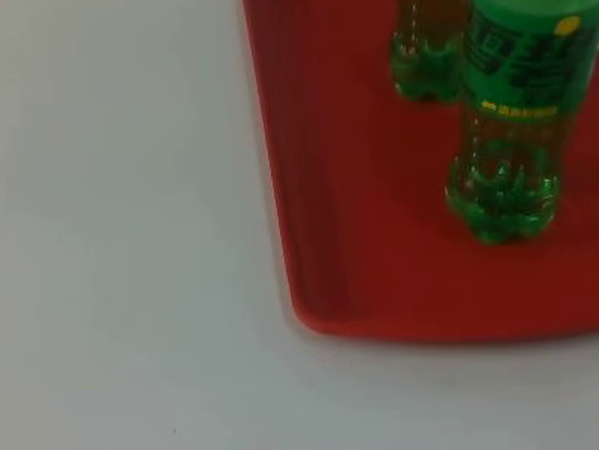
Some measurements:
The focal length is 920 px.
The depth of the surface at x=373, y=446 is 43.1 cm.
The surface at x=578, y=374 lies at roughly 45.5 cm from the camera.
The surface at x=243, y=290 has a depth from the camera of 49.6 cm.
Seen from the camera, the surface at x=141, y=435 lies at a depth of 43.9 cm.
Measured in 3D, the distance from the surface at x=373, y=446 to the surface at x=580, y=186 is 20.9 cm.
